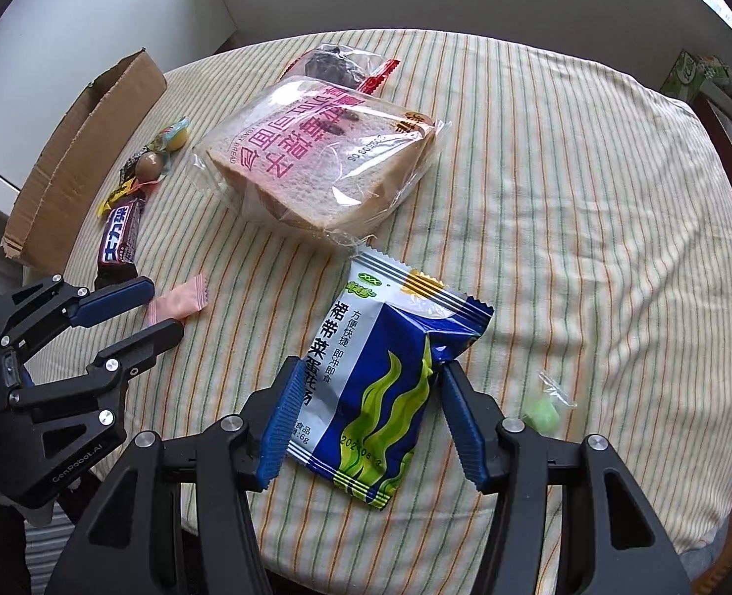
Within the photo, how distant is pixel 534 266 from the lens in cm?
13.1

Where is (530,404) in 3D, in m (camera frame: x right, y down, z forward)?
(0.073, 0.048, 0.115)

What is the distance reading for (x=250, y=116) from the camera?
134 mm

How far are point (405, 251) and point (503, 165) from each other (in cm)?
8.1

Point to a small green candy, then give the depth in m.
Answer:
[544,413], 0.106 m

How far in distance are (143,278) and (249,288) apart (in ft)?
0.245

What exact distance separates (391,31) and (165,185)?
0.237 m

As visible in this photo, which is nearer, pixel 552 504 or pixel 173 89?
pixel 552 504

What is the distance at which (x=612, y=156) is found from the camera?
141 millimetres

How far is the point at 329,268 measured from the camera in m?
0.146

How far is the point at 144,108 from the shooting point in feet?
0.719

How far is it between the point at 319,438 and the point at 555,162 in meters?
0.198

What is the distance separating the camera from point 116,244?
15.2 centimetres

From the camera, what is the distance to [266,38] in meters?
0.534

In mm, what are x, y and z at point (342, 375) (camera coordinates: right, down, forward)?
(-9, 30, 116)

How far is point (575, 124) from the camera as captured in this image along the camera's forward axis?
0.151 m

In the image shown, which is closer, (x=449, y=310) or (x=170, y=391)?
(x=449, y=310)

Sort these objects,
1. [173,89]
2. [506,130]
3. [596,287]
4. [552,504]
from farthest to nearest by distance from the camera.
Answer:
[173,89] > [506,130] > [596,287] > [552,504]
